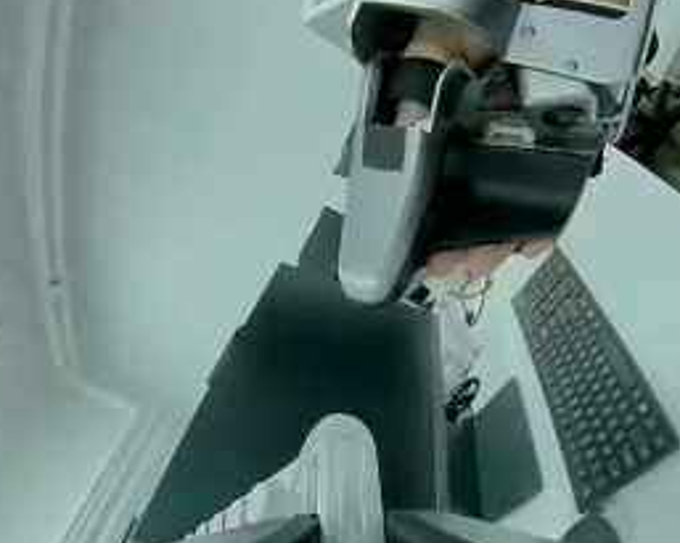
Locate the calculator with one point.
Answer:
(345, 536)

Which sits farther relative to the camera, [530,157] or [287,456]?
[287,456]

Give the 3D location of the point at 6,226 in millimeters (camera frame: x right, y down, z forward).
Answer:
(-2345, -373, 2366)

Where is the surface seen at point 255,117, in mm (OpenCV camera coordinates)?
(-454, -835, 2096)

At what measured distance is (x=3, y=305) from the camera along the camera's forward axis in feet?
8.256

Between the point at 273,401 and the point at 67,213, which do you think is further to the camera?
the point at 67,213

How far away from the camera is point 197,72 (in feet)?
6.594

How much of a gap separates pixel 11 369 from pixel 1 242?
3.661 ft

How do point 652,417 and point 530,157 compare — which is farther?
point 652,417

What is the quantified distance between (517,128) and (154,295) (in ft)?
9.733

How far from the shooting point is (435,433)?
0.501 m

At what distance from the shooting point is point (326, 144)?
2119 mm

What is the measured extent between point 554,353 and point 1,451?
3.610 m

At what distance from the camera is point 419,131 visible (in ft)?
0.496

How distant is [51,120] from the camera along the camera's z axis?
194.6cm

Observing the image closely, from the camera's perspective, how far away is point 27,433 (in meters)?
2.506

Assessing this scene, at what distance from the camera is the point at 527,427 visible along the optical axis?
0.507 m

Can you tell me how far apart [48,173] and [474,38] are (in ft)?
8.803
